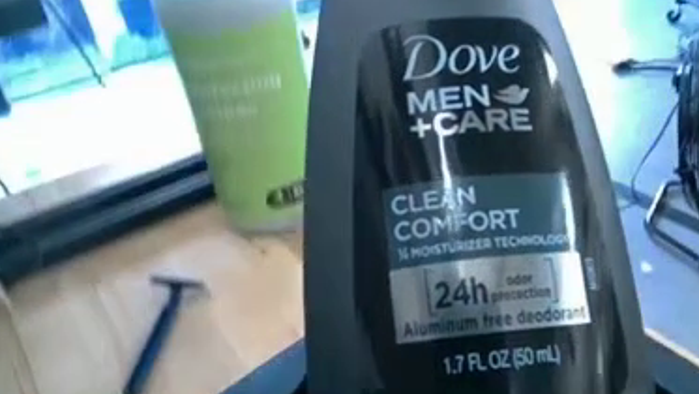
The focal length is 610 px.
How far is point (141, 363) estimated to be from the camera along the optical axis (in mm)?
425

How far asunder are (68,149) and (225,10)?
2380mm

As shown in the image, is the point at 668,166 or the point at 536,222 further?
the point at 668,166

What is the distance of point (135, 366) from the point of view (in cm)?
42.3

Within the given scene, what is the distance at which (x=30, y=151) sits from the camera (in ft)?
8.619

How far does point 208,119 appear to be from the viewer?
50.1 centimetres

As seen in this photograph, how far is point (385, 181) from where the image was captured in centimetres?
7.6

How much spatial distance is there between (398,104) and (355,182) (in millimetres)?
11

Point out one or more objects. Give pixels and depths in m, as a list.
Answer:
- dark grey roll-on deodorant (467, 190): 0.073 m

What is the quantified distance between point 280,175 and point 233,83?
0.284 feet

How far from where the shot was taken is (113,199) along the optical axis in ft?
2.024

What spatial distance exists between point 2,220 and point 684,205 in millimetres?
1875

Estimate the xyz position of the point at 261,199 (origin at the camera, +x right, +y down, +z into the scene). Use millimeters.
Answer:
(-74, 3, 534)

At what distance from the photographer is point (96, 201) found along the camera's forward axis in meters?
0.617

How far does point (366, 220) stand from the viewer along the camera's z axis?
0.076 meters

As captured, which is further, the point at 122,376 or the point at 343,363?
the point at 122,376

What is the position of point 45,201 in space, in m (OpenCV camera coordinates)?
(-0.299, 0.006, 0.639)

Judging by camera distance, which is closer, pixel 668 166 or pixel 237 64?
pixel 237 64
